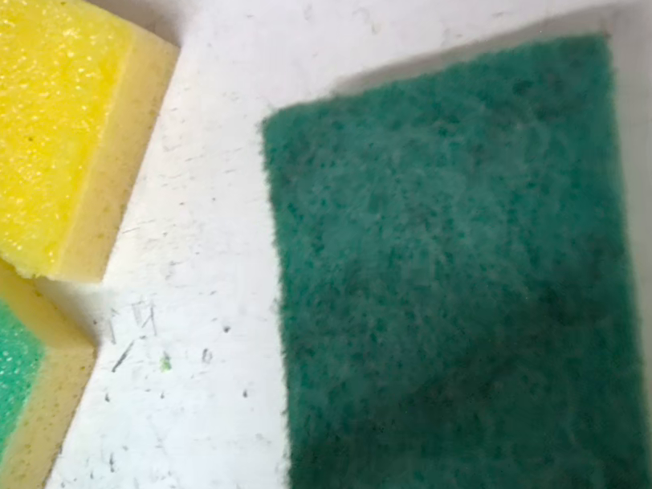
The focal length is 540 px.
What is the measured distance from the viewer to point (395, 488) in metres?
0.095

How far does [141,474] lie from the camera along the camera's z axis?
0.529 feet

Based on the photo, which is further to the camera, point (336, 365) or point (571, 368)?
point (336, 365)

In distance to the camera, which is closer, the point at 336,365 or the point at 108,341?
the point at 336,365

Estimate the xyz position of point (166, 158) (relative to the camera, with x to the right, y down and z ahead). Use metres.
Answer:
(-0.042, -0.022, 0.164)

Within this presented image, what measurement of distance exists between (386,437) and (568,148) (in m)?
0.057

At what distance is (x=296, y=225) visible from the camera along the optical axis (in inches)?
4.41

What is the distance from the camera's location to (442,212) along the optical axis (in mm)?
94

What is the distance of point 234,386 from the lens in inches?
5.70

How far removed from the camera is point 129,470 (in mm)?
164

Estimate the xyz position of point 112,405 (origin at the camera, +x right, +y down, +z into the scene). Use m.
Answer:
(-0.058, 0.044, 0.170)

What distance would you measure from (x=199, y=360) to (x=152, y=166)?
0.176 feet

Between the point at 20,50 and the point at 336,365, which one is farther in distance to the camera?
the point at 20,50

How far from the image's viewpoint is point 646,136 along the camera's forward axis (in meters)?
0.093

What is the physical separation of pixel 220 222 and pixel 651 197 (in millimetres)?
105

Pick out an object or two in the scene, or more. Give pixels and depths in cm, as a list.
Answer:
- dark green sponge (462, 332): 9.0 cm

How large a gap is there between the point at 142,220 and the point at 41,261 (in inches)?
1.02

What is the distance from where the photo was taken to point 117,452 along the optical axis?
16.7 centimetres
